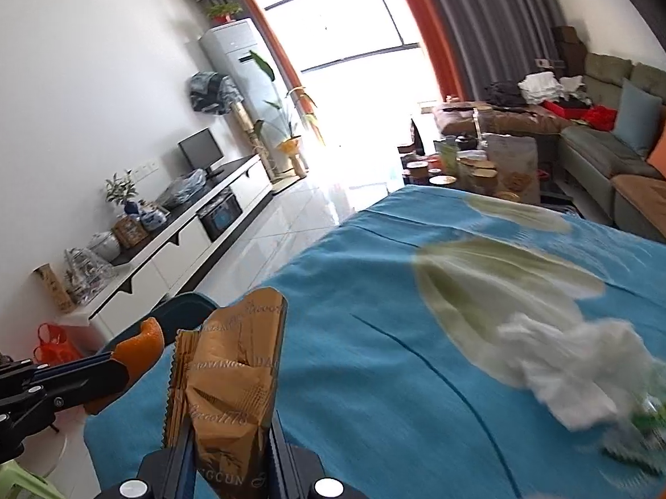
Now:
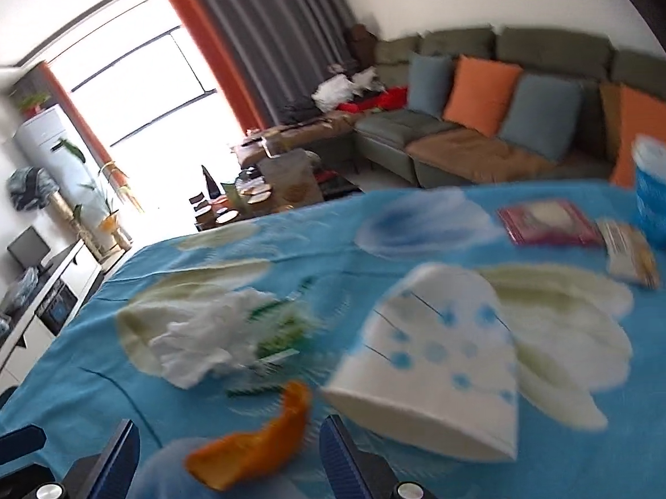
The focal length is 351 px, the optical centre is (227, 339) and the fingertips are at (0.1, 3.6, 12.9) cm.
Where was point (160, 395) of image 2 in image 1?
[513, 415]
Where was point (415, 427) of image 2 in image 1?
out of view
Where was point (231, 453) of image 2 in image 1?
out of view
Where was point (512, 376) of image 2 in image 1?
out of view
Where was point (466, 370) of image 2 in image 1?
out of view
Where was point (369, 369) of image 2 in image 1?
out of view
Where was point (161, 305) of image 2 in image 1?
[490, 279]
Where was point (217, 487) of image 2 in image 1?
out of view
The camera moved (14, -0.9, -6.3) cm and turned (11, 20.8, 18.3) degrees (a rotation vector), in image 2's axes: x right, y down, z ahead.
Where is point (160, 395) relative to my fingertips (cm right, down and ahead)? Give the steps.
Match in image 1: (513, 415)
Lens distortion: too large to triangulate
Estimated depth ≈ 24.0 cm
Right of the camera = (x − centre x) × depth / focal length = (160 − 227) × 24.0 / 351 = -4.6 cm
Down from the camera = (y − centre y) × depth / focal length = (395 − 339) × 24.0 / 351 = 3.8 cm
From the fingertips = (right, down, depth) − fingertips = (-4.6, 3.8, 24.0) − (0.1, 3.6, 12.9) = (-4.7, 0.2, 11.1) cm
Between the fingers? no
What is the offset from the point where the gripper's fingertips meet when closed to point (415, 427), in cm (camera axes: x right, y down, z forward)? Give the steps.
Match in image 1: out of view, so can't triangulate
Estimated depth ≈ 12.1 cm
Right of the camera ≈ 7.4 cm
Down from the camera ≈ 3.5 cm
From the fingertips = (right, down, depth) − fingertips = (7.4, 3.5, 12.1) − (0.1, 3.6, 12.9) = (7.3, -0.1, -0.8) cm
Between the fingers? no
